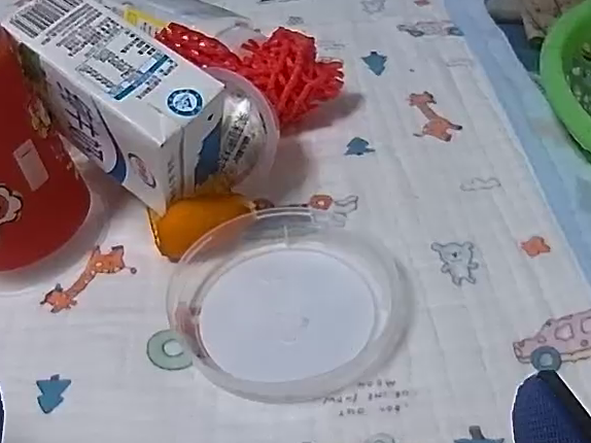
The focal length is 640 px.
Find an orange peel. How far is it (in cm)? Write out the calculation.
Position in the image: (197, 218)
Opposite edges: (155, 241), (234, 192)
Apparent size = sqrt((234 - 155)^2 + (241 - 192)^2) = 93 px
True size: about 4.2 cm
Distance from the camera = focal length * true size / apparent size = 640 * 4.2 / 93 = 28.9 cm
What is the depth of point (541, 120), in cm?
34.1
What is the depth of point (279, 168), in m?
0.341
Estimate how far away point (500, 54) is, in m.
0.408
